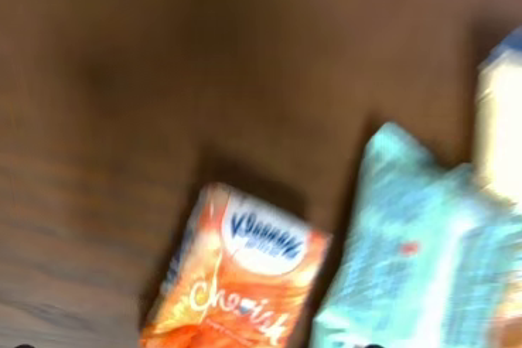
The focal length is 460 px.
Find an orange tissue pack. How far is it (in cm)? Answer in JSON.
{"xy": [249, 258], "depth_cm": 17.8}
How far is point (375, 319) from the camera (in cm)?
18.7
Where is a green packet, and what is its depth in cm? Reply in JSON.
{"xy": [435, 236], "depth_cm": 18.6}
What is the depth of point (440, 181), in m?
0.208
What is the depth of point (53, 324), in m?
0.197
